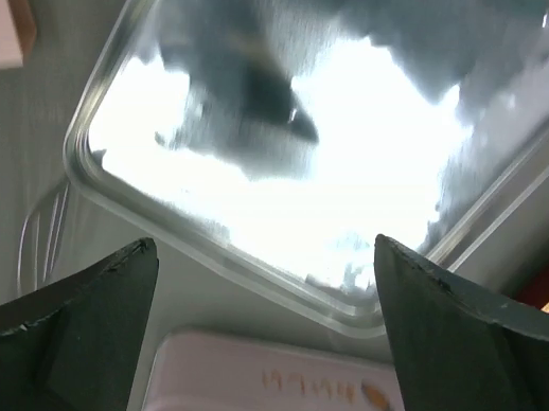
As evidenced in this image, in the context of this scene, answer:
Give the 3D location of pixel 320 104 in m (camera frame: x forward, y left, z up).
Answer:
(0.178, -0.020, 0.044)

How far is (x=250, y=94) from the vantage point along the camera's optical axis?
0.174m

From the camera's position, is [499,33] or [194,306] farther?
[194,306]

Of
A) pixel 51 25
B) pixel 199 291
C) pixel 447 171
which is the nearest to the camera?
pixel 51 25

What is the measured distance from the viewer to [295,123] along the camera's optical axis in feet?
0.592

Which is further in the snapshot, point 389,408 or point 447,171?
point 389,408

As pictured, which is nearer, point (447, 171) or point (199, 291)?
point (447, 171)

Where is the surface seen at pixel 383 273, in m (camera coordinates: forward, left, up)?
(0.142, -0.037, -0.023)

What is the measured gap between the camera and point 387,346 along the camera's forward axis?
0.242 m

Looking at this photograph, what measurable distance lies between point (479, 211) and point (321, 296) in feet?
0.294

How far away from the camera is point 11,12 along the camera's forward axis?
14.5cm

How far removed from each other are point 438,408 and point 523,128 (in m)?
0.143

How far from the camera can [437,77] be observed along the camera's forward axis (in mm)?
176

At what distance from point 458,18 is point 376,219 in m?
0.094

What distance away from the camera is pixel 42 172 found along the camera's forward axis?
18.2cm

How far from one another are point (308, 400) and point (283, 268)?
69mm

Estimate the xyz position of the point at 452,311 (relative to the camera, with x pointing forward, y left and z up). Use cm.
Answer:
(9.0, -3.8, -2.3)

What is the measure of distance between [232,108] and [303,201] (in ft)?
0.181

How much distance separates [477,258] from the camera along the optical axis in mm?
219

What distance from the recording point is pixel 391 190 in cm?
19.8

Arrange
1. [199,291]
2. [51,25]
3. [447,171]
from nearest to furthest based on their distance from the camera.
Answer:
[51,25], [447,171], [199,291]

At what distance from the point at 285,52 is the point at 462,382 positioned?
13.2 cm

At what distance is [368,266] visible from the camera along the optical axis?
216 mm
